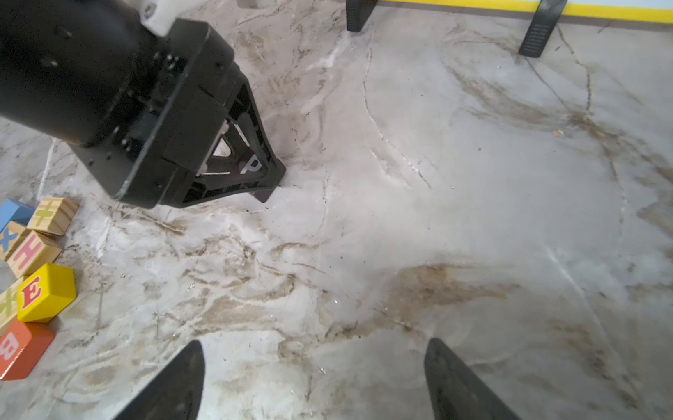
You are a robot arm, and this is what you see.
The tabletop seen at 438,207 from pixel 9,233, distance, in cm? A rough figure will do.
Roughly 36cm in a straight line.
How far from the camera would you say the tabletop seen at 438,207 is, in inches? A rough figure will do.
Close to 7in.
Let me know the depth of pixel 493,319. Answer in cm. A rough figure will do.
I'd estimate 14cm.
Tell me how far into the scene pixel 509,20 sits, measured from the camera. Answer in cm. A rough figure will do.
Roughly 21cm from the viewpoint.
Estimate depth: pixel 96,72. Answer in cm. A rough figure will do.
I'd estimate 8cm.
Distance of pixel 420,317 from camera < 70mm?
No.
